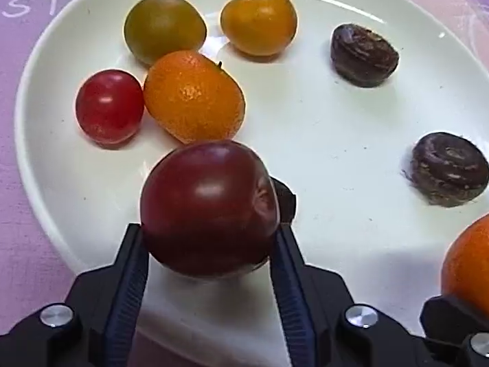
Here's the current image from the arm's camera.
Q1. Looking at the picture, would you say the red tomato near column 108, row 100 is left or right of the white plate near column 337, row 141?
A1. Left

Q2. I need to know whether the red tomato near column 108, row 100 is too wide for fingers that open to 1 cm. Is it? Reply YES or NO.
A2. YES

